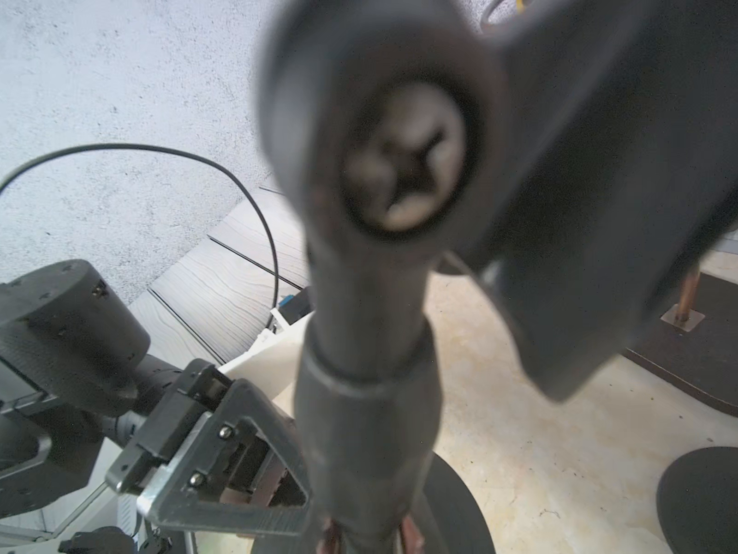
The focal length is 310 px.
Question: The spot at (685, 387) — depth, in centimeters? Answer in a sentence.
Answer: From where the picture was taken, the spot at (685, 387) is about 28.3 centimeters away.

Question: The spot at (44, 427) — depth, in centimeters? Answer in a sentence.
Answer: From where the picture was taken, the spot at (44, 427) is about 17.3 centimeters away.

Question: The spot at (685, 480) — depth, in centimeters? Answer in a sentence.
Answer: From where the picture was taken, the spot at (685, 480) is about 24.4 centimeters away.

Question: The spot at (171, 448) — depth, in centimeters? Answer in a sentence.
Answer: From where the picture was taken, the spot at (171, 448) is about 14.5 centimeters away.

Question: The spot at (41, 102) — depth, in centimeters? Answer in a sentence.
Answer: From where the picture was taken, the spot at (41, 102) is about 41.3 centimeters away.

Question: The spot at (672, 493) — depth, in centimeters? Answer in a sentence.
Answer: From where the picture was taken, the spot at (672, 493) is about 24.3 centimeters away.

